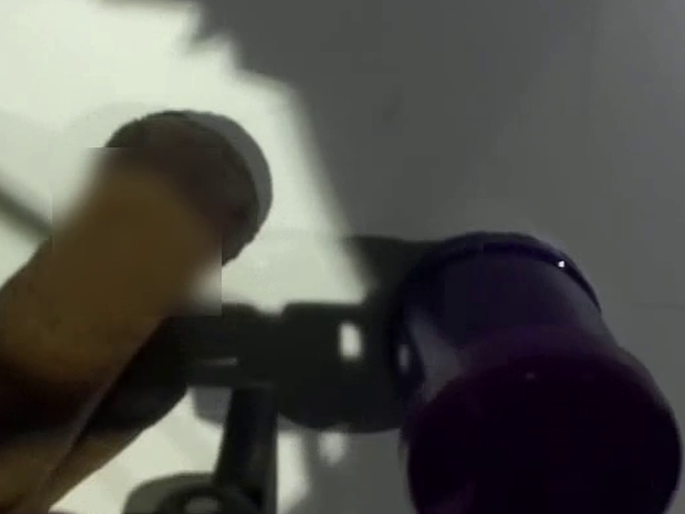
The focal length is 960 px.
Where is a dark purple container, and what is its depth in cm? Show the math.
Location: (536, 433)
Endpoints: (405, 423), (655, 387)
Size in the image = √((655 − 405)² + (423 − 387)²) = 253 px
Real size ≈ 4.0 cm
Depth = focal length × real size ÷ size in the image = 960 × 4.0 ÷ 253 = 15.2 cm
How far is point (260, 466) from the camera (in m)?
0.13
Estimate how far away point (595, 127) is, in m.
0.19
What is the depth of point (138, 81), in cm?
18.7
